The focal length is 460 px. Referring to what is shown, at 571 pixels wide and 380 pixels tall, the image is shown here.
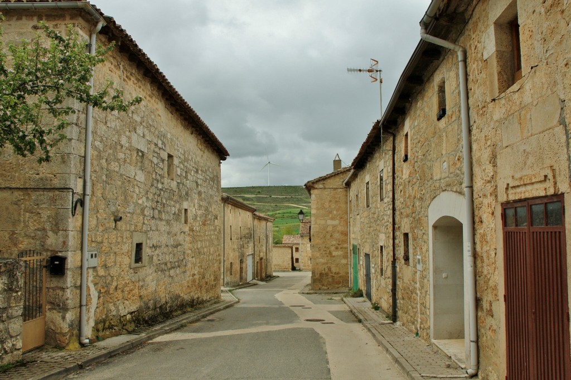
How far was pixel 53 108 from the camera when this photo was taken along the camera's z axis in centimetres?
680

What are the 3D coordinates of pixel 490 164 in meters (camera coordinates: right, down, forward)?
(2.34, -0.29, 5.28)

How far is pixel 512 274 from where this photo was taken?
4.80 meters

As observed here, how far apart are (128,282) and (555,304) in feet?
26.0

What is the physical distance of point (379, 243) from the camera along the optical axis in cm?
1366

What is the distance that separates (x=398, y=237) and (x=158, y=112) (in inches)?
260

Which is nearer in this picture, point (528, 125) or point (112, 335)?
point (528, 125)

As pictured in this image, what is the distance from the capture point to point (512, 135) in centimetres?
476

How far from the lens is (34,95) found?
724 centimetres

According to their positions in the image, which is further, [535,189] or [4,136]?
[4,136]

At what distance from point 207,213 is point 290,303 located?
4693 millimetres

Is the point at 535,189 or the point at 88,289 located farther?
the point at 88,289

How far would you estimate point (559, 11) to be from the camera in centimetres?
393

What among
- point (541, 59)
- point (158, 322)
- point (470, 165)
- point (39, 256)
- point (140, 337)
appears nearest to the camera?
point (541, 59)

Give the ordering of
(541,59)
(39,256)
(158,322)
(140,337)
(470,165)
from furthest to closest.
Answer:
1. (158,322)
2. (140,337)
3. (39,256)
4. (470,165)
5. (541,59)

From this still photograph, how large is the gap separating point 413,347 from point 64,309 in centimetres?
579

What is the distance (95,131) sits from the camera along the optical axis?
830cm

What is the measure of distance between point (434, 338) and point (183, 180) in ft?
28.4

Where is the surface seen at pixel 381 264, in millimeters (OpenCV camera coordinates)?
(2791, 2164, 13539)

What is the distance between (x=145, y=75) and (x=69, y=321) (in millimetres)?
5729

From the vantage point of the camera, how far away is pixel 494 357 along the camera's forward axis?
530 cm

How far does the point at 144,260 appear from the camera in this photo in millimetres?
10406

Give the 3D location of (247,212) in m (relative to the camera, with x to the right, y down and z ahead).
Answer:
(-2.67, 1.60, 32.47)
